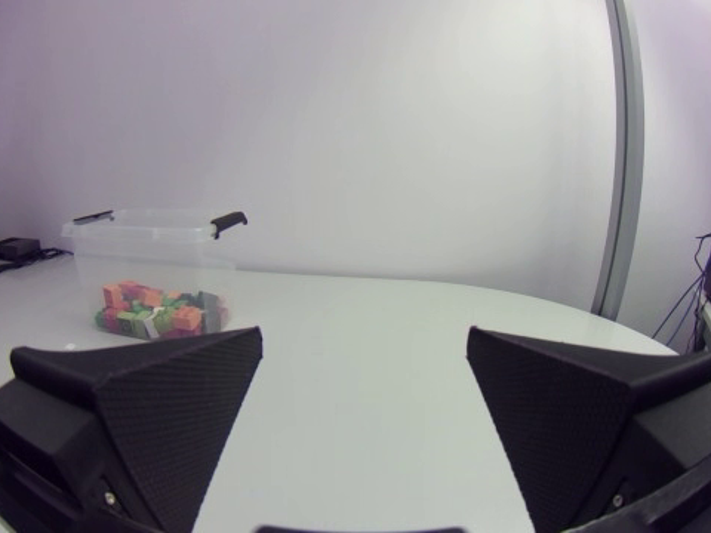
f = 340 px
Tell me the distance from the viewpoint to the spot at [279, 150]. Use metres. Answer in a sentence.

The spot at [279, 150] lies at roughly 0.747 meters from the camera.

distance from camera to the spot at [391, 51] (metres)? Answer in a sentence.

The camera is separated from the spot at [391, 51] by 0.671 meters.

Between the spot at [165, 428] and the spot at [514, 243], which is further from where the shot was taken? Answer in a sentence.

Of the spot at [514, 243] and the spot at [165, 428], the more distant from the viewpoint is the spot at [514, 243].

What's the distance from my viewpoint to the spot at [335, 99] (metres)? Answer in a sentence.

The distance from the camera to the spot at [335, 99] is 0.710 meters.

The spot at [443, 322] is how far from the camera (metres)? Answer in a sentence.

The distance from the camera to the spot at [443, 322] is 0.577 meters.

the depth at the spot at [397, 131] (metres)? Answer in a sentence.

The spot at [397, 131] has a depth from the camera of 0.729 meters.

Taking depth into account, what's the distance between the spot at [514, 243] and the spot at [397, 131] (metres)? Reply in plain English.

Straight-line distance, the spot at [514, 243] to the spot at [397, 131]: 0.410 meters.

